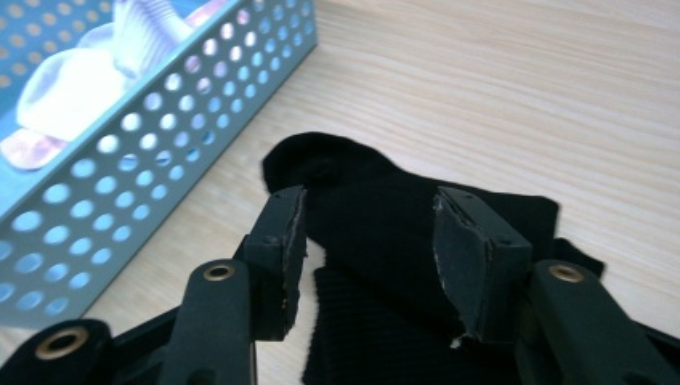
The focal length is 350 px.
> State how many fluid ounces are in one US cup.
8 fluid ounces
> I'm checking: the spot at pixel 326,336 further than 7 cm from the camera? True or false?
True.
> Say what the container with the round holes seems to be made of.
Plastic
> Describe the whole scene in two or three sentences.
A gripper's two dark jaws are positioned over black fabric items that look like socks, lying on a light wood-grain surface. At the upper left is a blue basket with round holes, holding some pale fabric items.
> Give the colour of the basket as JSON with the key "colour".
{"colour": "blue"}
